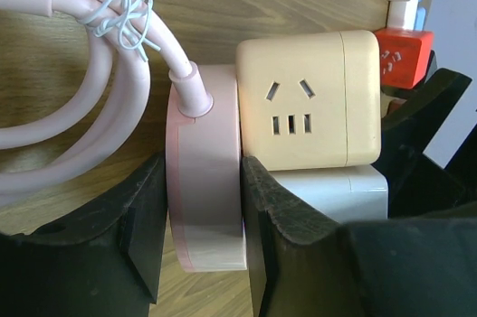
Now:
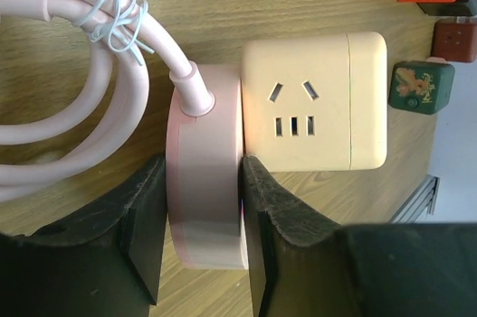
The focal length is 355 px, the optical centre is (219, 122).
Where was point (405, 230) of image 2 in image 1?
on the gripper
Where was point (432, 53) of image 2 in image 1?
hidden
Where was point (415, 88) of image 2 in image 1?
hidden
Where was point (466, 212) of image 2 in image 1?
hidden
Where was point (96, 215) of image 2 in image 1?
on the gripper
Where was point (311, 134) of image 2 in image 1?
moved
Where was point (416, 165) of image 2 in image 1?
hidden
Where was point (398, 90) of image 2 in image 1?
hidden
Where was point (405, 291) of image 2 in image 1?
on the gripper
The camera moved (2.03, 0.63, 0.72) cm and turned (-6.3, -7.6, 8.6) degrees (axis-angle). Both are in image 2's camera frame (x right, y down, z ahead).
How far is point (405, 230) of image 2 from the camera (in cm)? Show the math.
Match in image 1: it moves with the camera, so can't triangulate
Estimated depth ≈ 3.3 cm
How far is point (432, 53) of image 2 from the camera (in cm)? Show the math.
Match in image 1: hidden, so can't triangulate
Estimated depth ≈ 54.0 cm
